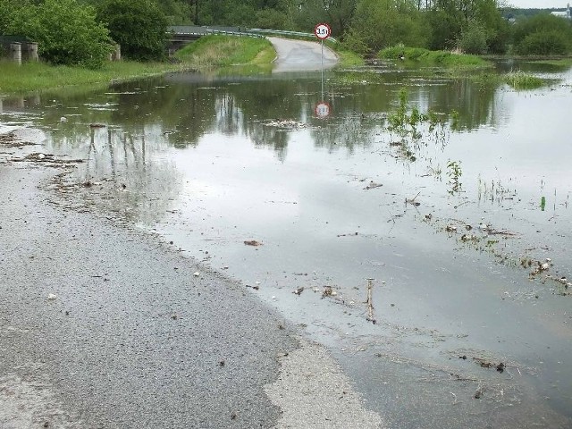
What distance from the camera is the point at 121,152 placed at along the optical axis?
1304 cm

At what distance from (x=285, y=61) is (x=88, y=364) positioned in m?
50.9

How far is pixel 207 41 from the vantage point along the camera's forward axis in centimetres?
6725

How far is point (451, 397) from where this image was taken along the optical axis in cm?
462

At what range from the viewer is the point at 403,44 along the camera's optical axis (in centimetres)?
7250

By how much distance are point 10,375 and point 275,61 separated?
51679 millimetres

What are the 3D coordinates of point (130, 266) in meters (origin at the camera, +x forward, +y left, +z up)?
(7.02, 1.53, -0.52)

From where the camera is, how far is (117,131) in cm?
1564

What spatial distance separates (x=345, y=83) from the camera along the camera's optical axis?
31438 mm

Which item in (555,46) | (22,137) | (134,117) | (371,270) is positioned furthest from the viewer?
(555,46)

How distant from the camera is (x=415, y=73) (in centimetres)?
4097

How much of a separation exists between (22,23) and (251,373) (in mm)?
34613

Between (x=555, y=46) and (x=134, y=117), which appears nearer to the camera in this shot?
(x=134, y=117)

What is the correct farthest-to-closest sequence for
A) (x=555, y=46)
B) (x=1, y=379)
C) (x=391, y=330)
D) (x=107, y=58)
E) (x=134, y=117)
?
(x=555, y=46)
(x=107, y=58)
(x=134, y=117)
(x=391, y=330)
(x=1, y=379)

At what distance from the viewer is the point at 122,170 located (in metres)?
11.4

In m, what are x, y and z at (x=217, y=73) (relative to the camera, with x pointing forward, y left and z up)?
(42.94, 4.13, 8.51)

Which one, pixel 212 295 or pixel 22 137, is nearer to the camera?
pixel 212 295

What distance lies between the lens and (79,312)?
5898 millimetres

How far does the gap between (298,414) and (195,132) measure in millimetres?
12157

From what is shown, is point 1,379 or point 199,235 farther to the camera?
point 199,235

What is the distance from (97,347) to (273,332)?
1.33 meters

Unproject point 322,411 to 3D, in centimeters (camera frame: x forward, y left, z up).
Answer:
(443, -23, -123)

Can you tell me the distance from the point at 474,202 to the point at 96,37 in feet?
104
